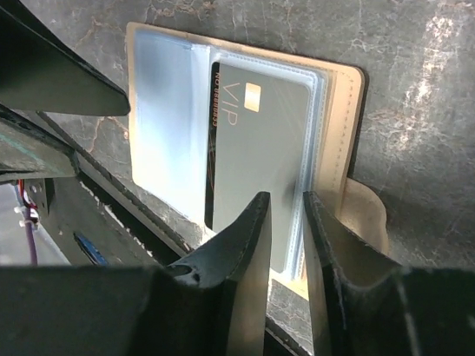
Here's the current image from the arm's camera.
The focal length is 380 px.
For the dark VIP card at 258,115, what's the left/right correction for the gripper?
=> 13 millimeters left
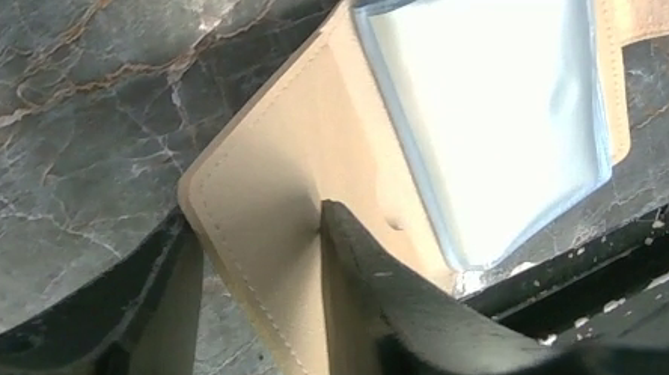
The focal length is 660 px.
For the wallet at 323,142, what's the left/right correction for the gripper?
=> 15 millimeters right
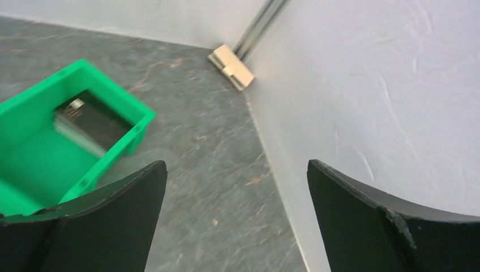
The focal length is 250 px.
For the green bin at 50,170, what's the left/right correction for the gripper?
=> 238 millimeters left
